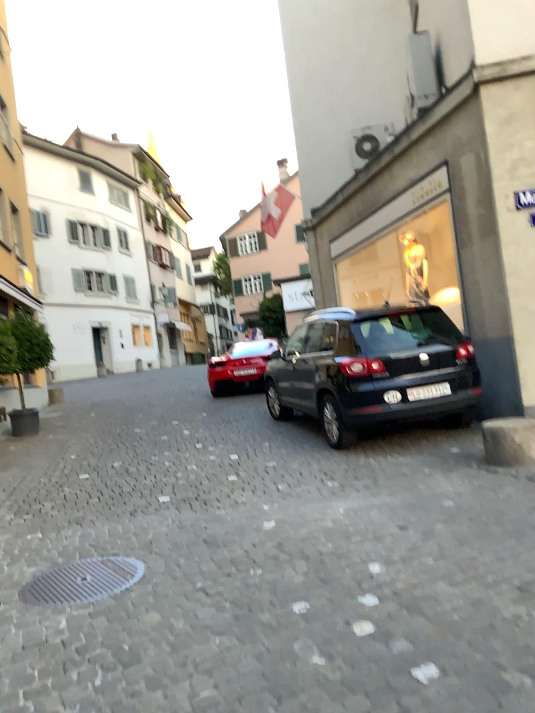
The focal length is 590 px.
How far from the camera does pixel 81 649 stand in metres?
2.70

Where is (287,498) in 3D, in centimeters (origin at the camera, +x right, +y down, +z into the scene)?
(18, 128, 498)

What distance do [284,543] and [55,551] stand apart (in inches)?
63.7

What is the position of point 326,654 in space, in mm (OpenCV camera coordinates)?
(255, 1305, 2498)

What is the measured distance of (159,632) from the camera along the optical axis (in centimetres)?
281

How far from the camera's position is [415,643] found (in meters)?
2.54

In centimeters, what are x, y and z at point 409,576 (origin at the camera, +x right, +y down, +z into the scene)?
(80, 127, 325)

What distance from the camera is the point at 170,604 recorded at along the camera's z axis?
3094 millimetres

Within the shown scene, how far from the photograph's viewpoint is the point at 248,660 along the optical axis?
98.4 inches

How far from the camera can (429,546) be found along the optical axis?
147 inches

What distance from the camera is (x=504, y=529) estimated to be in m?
3.97

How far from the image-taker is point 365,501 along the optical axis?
4797mm

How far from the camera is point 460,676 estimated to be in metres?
2.29

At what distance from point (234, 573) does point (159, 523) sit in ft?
4.17
